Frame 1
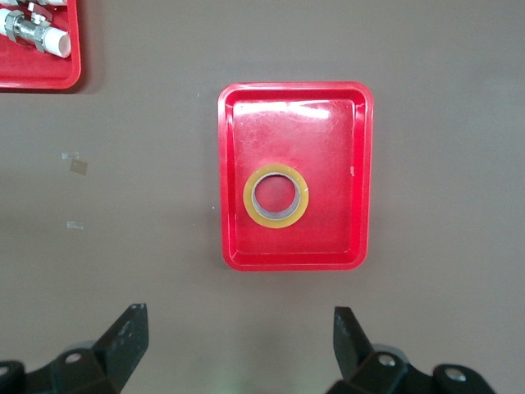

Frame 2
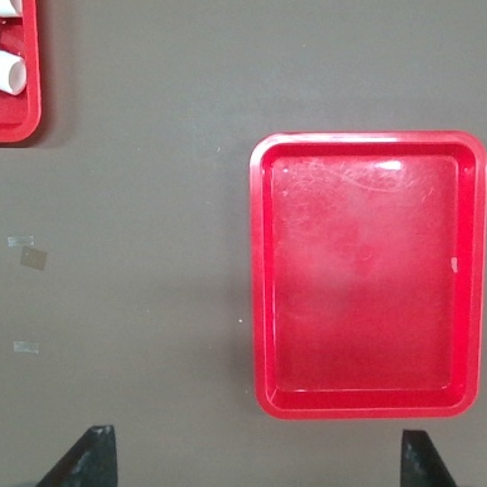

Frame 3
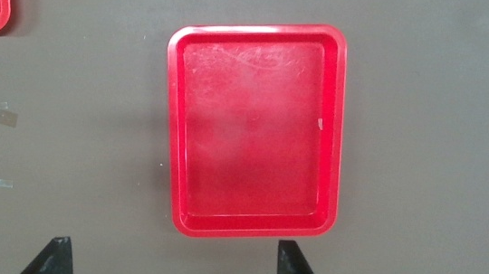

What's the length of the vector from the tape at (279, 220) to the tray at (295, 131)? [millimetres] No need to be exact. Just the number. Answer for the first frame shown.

162

